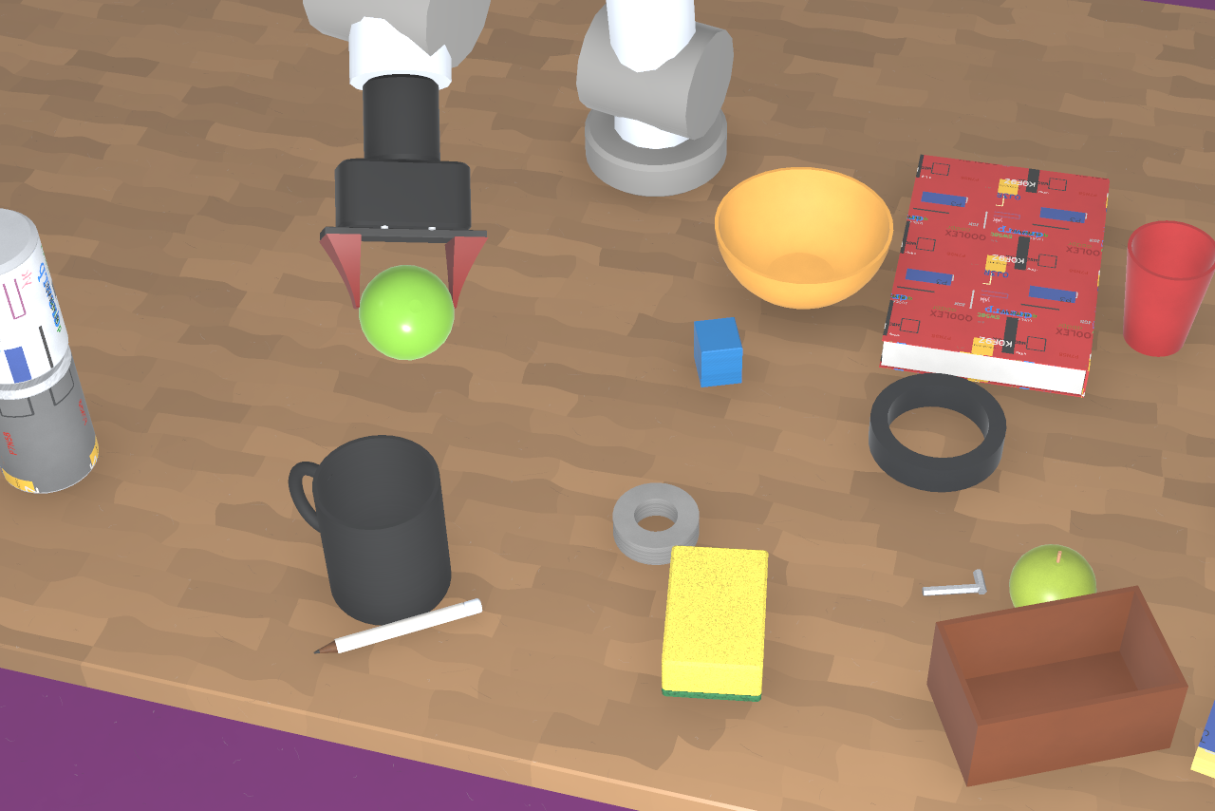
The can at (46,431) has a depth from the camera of 1.5 m.
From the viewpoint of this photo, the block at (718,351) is 1.6 m away.
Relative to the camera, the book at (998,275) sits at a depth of 1.7 m.
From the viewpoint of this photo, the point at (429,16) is 1.4 m away.
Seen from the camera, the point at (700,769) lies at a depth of 1.4 m.
